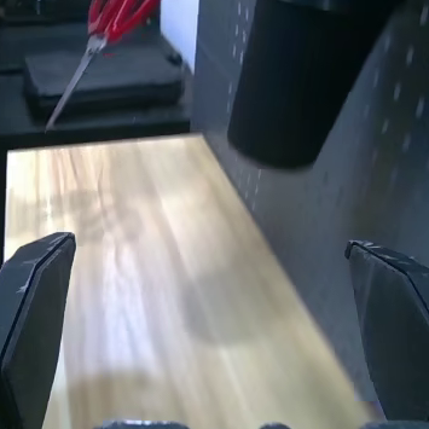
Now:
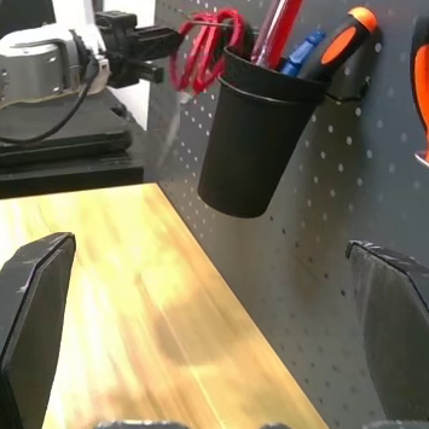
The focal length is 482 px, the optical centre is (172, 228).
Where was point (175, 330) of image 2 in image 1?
[207, 302]
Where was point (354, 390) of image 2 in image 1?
hidden
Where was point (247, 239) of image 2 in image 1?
[296, 201]
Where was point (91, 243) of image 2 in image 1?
[122, 199]
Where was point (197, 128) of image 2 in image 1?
hidden
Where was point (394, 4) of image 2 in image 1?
out of view
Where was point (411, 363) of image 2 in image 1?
on the gripper
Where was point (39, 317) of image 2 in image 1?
on the gripper
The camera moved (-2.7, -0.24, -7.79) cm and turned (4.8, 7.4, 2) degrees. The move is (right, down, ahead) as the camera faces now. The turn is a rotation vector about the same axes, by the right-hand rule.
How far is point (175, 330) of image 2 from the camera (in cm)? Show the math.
Match in image 1: (207, 302)
Lens distortion: small
With the camera's turn undone = (207, 302) rotated by (-4.8, -7.4, -2) degrees = (148, 344)
Shift in x = 148 - 175 = -27 px
Pixels from centre = 148 - 172 = -24 px
Depth = (focal length * move right - pixels from centre * move ahead) / shift = (482 * (-2.7) - (-24) * (-7.79)) / (-27) = (-1301.4 - 186.96) / (-27) = -1488.36 / (-27) = 55.1 cm
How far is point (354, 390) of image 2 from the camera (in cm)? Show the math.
Match in image 1: hidden, so can't triangulate
Depth: about 41.7 cm
